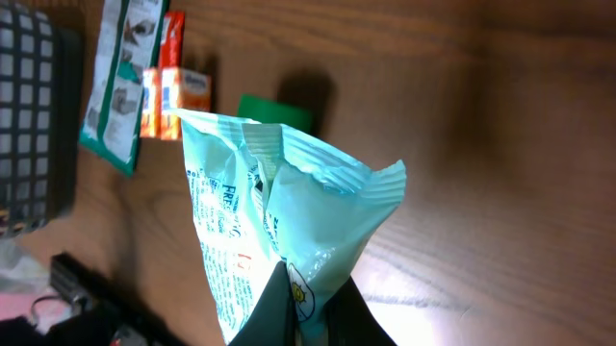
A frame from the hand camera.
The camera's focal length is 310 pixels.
**Question:** depth from camera for the spot at pixel (587, 145)
Answer in centimeters.
**Answer:** 19.9 cm

**Question:** depth from camera for the spot at pixel (500, 325)
Answer in centimeters.
**Answer:** 22.8 cm

**Question:** depth from camera for the spot at pixel (117, 209)
Answer in centimeters.
**Answer:** 47.5 cm

